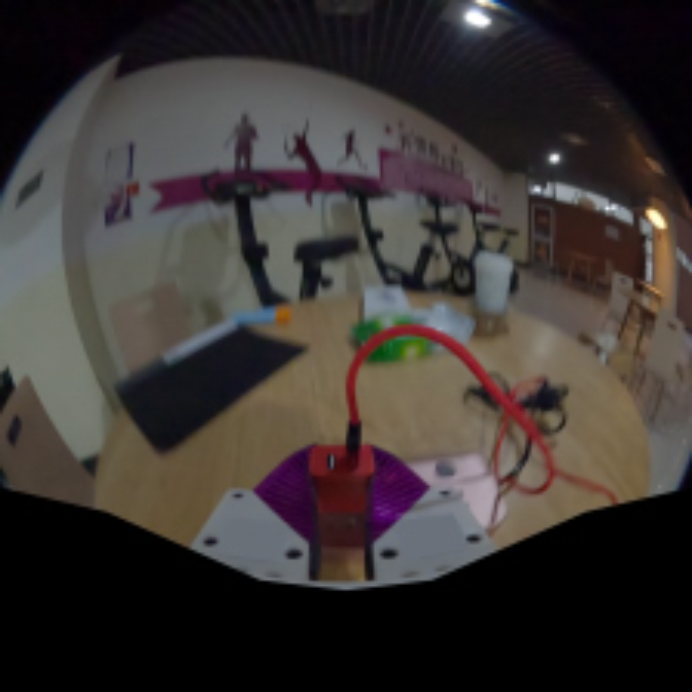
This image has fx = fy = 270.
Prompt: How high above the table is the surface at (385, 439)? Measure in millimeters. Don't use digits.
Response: zero millimetres

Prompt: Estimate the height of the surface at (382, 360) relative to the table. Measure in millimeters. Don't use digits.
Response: zero millimetres

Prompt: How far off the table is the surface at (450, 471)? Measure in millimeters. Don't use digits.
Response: thirty-four millimetres

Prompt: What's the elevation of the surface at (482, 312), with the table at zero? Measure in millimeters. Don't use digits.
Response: thirty-six millimetres

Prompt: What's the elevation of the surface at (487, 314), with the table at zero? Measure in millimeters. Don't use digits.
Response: thirty-three millimetres

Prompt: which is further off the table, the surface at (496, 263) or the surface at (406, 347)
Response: the surface at (496, 263)

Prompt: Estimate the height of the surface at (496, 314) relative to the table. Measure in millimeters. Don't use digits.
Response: thirty-three millimetres

